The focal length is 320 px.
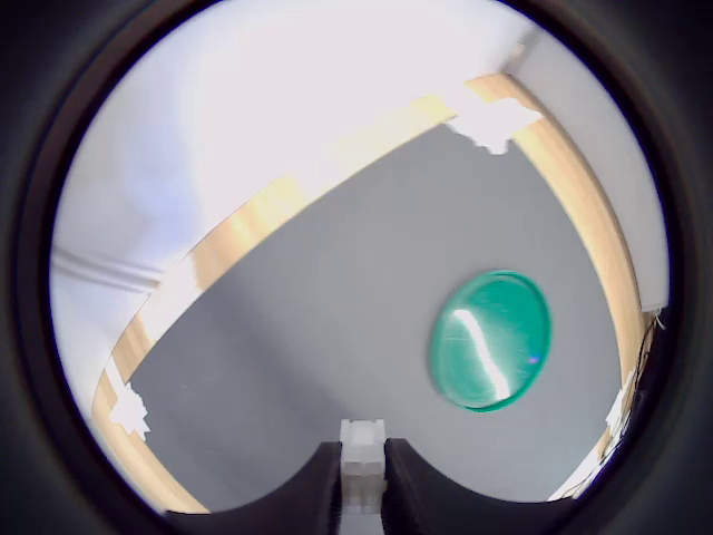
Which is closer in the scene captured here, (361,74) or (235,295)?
(361,74)

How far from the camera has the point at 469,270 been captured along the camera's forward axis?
0.174 meters

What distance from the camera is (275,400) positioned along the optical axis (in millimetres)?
160

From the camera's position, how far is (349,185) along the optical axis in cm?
17.9

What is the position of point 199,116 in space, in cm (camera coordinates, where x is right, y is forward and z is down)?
(-5.8, 8.1, -5.8)

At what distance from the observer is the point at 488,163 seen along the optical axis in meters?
0.185

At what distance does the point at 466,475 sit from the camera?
15.4 centimetres

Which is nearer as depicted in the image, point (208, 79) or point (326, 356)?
point (208, 79)

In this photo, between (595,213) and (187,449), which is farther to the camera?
(595,213)

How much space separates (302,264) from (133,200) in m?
0.109

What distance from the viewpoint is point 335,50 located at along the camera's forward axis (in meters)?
0.094

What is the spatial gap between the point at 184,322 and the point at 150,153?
121 millimetres

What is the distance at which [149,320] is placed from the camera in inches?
6.41

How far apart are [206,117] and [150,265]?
100mm

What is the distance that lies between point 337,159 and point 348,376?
12.6cm

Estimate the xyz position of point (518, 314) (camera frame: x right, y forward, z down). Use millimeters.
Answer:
(97, 169, 24)

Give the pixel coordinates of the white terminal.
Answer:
(362,447)

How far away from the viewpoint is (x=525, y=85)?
200 mm
